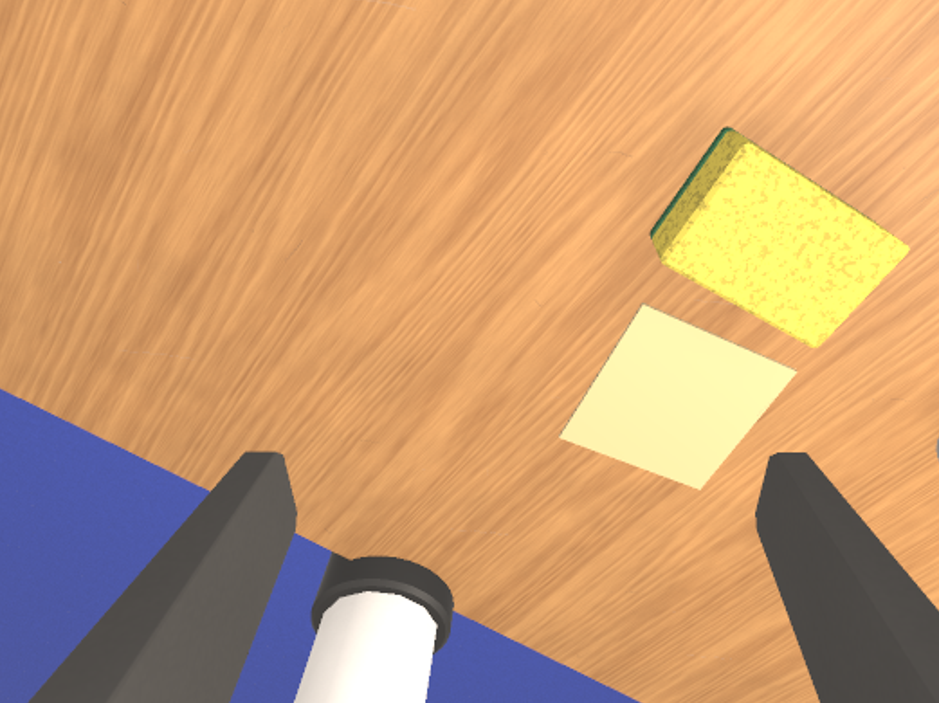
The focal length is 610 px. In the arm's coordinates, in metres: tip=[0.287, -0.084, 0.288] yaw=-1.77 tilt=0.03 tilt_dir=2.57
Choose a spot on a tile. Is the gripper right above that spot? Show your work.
Tile: pixel (674, 397)
Going straight down, the gripper lands at: (534, 159)
Gap right in the picture ≈ 0.074 m
Gap up in the picture ≈ -0.123 m
Picture right, in the arm's axes = (cos(yaw), sin(yaw)) = (cos(-1.77), sin(-1.77)) = (-0.198, -0.980)
Picture up, in the arm's axes = (-sin(yaw), cos(yaw)) = (0.980, -0.198)
Move = gap right × picture right + gap up × picture up = 0.074 × (-0.198, -0.980) + (-0.123) × (0.980, -0.198) = (-0.135, -0.048) m
Target = tip + move = (0.287, -0.084) + (-0.135, -0.048) = (0.152, -0.132) m
Distance to move = √((-0.135)² + (-0.048)²) = 0.143 m
Lined up (within 0.02 m)? 0.143 ≥ 0.02, so no
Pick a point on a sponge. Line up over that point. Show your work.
Sponge: pixel (772, 240)
Going straight down, the gripper lands at: (534, 159)
Gap right in the picture ≈ 0.095 m
Gap up in the picture ≈ -0.023 m
Picture right, in the arm's axes = (cos(yaw), sin(yaw)) = (cos(-1.77), sin(-1.77)) = (-0.198, -0.980)
Picture up, in the arm's axes = (-sin(yaw), cos(yaw)) = (0.980, -0.198)
Move = gap right × picture right + gap up × picture up = 0.095 × (-0.198, -0.980) + (-0.023) × (0.980, -0.198) = (-0.041, -0.089) m
Target = tip + move = (0.287, -0.084) + (-0.041, -0.089) = (0.246, -0.173) m
Distance to move = √((-0.041)² + (-0.089)²) = 0.098 m
Lined up before the move (within 0.02 m)? 0.098 ≥ 0.02, so no
